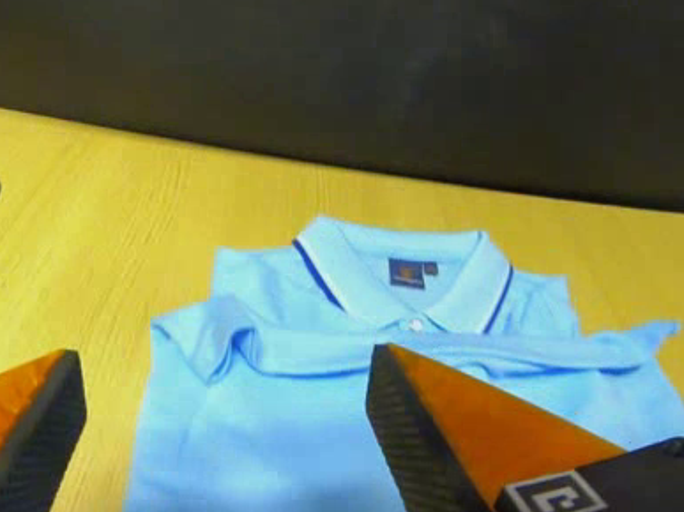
1. Find the depth of point (x=110, y=419).
25.9 cm.
2. Could you check if point (x=126, y=133) is closer to the camera than 90 cm?
Yep.
3. Is the camera closer to point (x=258, y=242) than to point (x=504, y=195)?
Yep.
4. Point (x=592, y=20) — depth?
39.5 cm.
